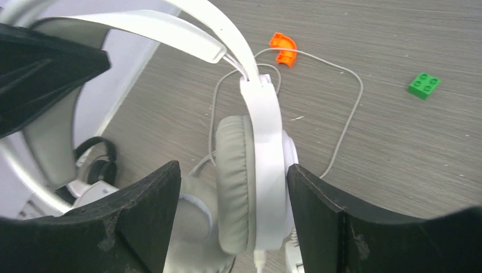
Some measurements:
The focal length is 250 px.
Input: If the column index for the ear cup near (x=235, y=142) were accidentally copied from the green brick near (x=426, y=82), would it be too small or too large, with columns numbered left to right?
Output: too large
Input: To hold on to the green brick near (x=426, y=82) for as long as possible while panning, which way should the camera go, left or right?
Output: right
